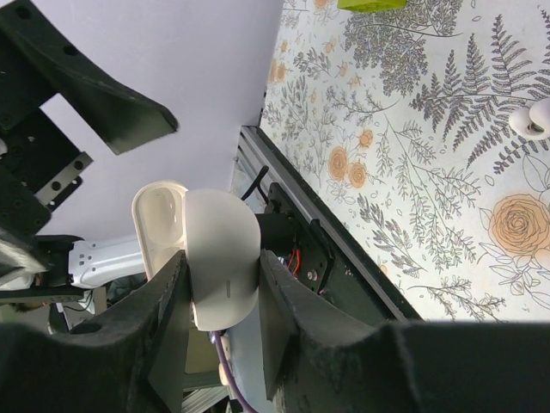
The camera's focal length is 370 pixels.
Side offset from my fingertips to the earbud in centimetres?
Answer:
Just about 18.2 cm to the right.
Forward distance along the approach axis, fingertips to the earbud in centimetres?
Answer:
9.7 cm or so.
